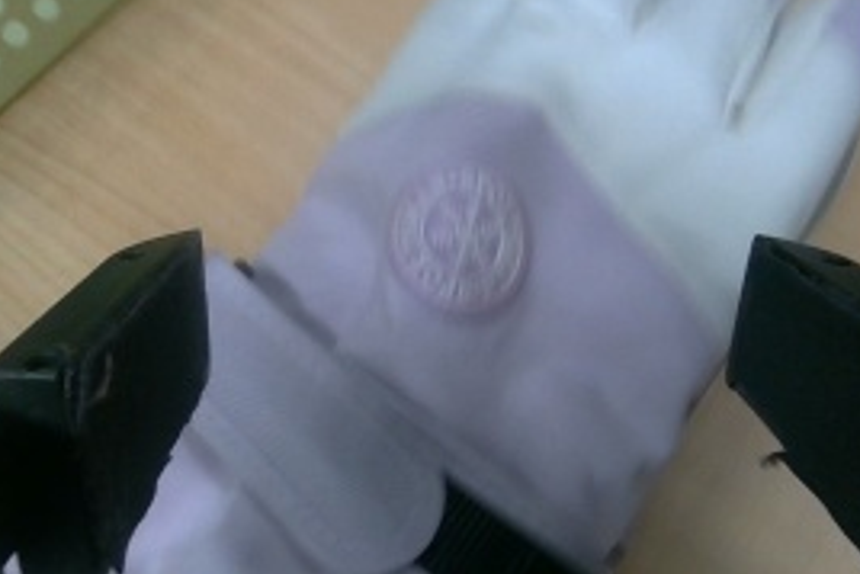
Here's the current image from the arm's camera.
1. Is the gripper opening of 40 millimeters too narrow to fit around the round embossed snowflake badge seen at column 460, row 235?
nope
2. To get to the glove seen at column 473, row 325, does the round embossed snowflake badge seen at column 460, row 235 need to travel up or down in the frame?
down
